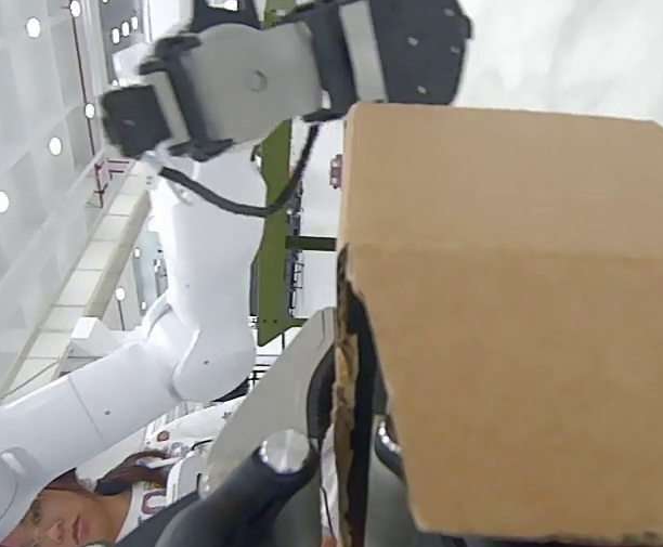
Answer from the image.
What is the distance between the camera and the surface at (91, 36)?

Around 6120 mm.

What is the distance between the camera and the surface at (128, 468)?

Around 893 mm.

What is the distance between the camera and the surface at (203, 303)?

Around 486 mm.

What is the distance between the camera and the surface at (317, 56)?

Around 231 mm.

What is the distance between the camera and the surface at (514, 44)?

Around 352 mm.

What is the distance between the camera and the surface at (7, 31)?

Around 5299 mm.

